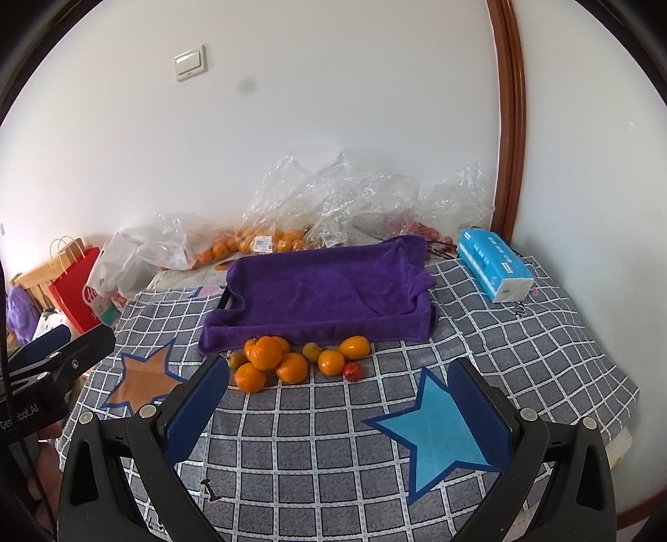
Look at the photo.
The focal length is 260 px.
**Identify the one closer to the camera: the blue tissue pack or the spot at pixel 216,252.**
the blue tissue pack

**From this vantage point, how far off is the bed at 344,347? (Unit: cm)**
not found

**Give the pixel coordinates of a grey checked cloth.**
291,450

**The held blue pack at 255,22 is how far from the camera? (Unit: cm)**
held blue pack not found

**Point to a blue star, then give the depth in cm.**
438,429, 23.3 cm

